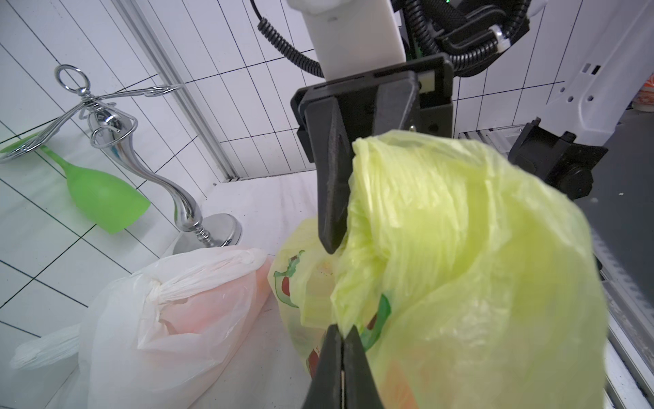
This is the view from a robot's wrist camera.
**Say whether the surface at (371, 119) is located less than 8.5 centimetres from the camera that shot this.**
no

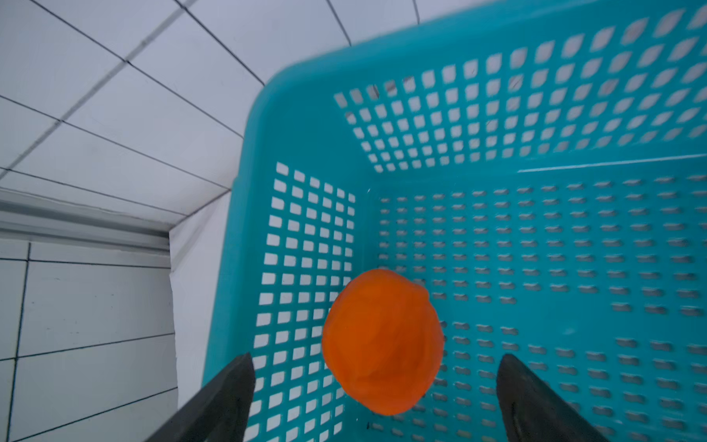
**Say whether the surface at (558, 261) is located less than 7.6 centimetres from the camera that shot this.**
no

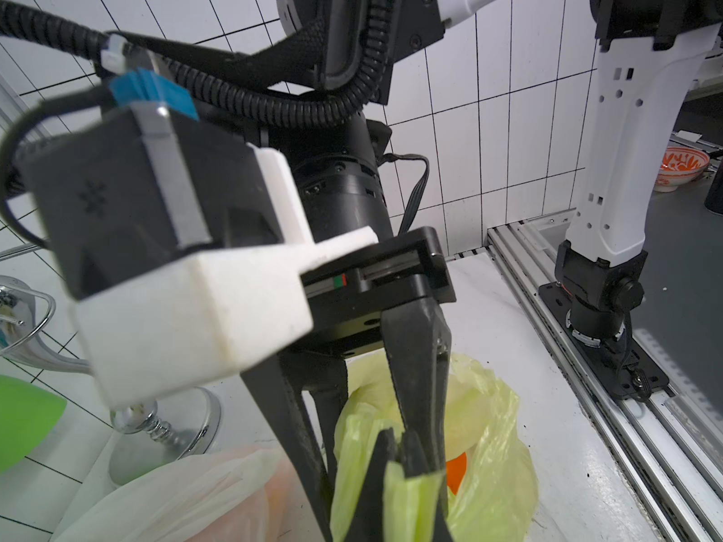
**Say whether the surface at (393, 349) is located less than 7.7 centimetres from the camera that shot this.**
no

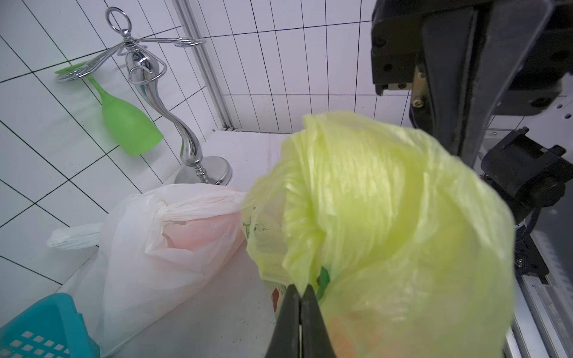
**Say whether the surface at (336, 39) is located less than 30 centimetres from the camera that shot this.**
no

